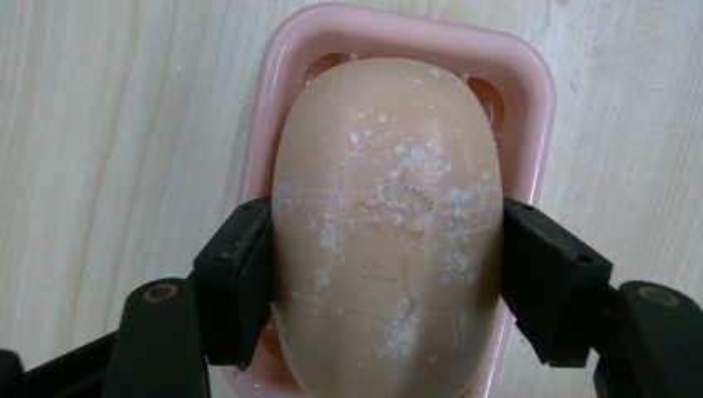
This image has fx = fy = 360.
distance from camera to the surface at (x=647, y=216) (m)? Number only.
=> 0.132
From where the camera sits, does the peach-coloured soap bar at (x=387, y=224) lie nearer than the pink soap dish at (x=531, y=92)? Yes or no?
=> Yes
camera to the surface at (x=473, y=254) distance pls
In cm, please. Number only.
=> 7.7
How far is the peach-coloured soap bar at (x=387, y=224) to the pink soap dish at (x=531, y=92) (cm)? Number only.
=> 6.1
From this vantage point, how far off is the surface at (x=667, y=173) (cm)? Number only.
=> 13.1
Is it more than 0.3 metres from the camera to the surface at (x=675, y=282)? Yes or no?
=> No
